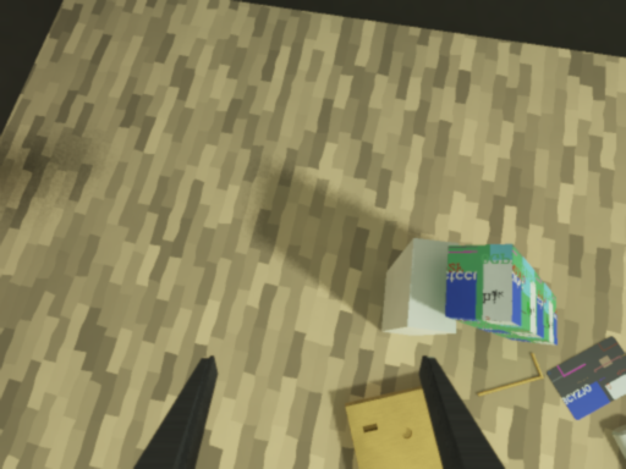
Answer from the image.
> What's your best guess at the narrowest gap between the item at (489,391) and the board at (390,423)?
around 3.6 cm
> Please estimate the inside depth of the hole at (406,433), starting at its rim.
around 0.5 cm
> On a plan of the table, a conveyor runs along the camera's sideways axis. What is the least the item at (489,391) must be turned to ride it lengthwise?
around 15 deg
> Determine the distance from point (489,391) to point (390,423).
around 11.3 cm
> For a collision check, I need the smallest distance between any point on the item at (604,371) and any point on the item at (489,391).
around 0.5 cm
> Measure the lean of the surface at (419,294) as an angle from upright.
around 90 deg
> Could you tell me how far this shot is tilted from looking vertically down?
around 15 deg
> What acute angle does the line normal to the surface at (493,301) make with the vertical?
around 34 deg
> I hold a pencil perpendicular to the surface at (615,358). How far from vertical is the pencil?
around 0 deg
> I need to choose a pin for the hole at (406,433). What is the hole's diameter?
around 1.1 cm
